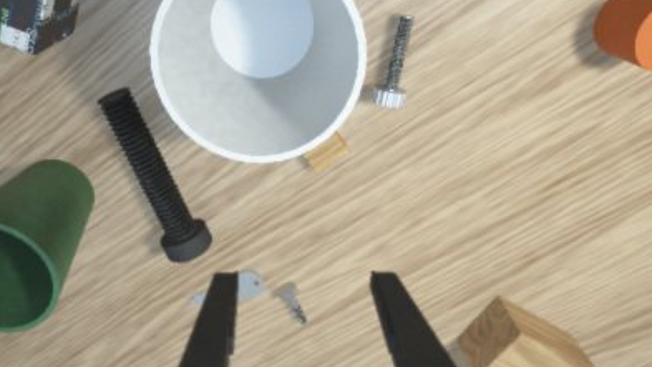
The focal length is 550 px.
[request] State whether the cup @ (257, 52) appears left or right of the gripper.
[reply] Left.
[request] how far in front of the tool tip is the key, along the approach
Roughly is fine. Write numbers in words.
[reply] Eight inches.
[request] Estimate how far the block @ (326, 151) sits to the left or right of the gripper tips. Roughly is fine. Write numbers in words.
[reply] One inch to the right.
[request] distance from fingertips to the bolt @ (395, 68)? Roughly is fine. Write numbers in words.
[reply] Eight inches.
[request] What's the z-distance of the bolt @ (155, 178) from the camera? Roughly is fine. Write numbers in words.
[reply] Thirteen inches.
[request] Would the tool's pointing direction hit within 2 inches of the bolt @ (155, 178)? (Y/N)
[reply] N.
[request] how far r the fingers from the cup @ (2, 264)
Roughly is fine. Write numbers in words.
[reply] Nine inches.
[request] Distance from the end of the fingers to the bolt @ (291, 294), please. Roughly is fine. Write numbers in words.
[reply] Nine inches.
